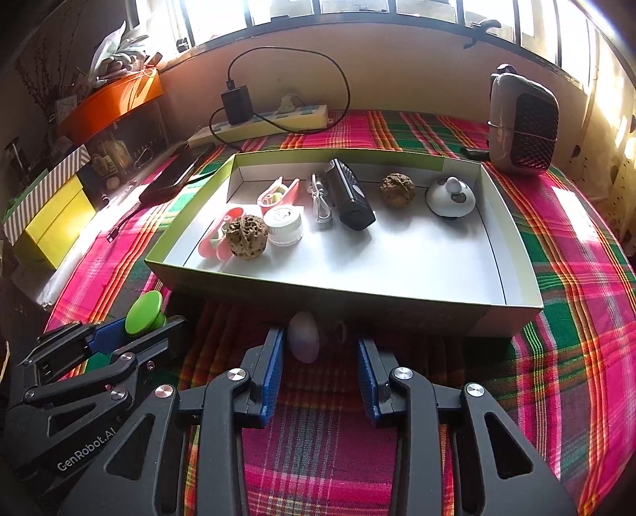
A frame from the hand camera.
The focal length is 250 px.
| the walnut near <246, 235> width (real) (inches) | 1.1 |
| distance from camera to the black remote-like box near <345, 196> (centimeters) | 16.3 |
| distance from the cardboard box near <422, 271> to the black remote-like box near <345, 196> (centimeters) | 7.2 |
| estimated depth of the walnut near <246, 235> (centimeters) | 15.0 |
